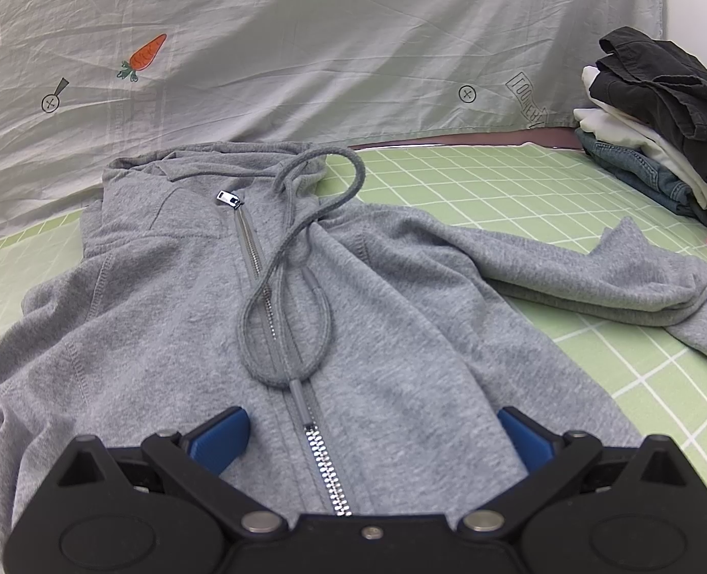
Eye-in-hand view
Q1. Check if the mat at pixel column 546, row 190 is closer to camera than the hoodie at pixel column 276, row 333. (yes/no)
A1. No

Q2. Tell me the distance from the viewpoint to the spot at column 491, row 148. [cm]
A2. 53.1 cm

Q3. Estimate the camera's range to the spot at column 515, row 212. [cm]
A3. 33.1 cm

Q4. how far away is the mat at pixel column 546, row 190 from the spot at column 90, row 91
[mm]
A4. 574 mm

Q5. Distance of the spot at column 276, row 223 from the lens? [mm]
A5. 262 mm

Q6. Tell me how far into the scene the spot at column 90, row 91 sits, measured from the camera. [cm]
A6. 34.8 cm

